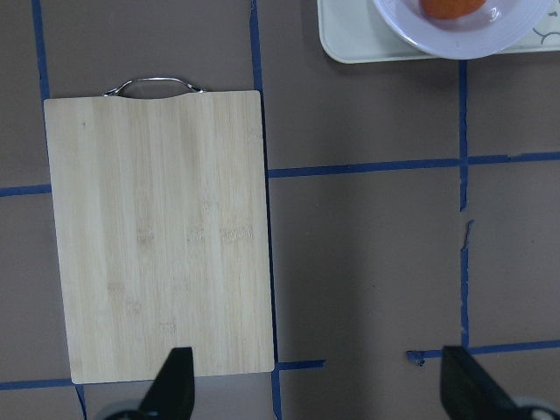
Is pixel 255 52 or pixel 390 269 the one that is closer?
pixel 255 52

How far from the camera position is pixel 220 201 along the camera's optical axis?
473 millimetres

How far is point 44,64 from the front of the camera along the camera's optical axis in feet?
1.49

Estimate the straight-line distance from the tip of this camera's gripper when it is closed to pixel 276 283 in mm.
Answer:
332

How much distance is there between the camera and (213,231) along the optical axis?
1.562 feet

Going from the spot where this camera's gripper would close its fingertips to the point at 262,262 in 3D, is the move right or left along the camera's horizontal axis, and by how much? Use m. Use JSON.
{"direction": "left", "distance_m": 0.036}

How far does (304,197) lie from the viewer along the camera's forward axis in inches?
18.97

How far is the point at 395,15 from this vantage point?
44.9 cm

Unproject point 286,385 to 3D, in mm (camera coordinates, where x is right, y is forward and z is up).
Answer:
(5, 505, -216)

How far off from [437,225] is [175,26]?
381 millimetres

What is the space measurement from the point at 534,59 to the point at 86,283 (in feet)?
1.94

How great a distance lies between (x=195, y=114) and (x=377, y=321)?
13.00 inches

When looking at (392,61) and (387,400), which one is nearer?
(392,61)

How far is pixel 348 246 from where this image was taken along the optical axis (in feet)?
1.61

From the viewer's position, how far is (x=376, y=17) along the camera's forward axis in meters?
0.46

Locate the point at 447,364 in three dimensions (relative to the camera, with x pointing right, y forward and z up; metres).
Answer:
(0.057, 0.140, -0.053)

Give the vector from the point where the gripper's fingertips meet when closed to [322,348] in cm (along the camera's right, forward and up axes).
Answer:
(3.7, 34.2, -11.2)

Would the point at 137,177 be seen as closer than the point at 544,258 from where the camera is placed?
Yes

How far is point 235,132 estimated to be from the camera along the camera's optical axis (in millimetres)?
466

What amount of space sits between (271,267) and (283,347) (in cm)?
10.2

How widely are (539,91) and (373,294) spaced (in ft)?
1.02

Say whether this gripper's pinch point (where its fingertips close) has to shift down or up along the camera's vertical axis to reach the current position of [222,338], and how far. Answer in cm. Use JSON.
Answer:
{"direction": "down", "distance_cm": 9.5}

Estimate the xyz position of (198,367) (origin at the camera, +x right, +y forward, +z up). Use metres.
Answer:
(-0.102, 0.490, -0.189)

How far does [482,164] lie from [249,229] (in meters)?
0.29

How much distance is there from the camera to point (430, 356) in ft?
1.67
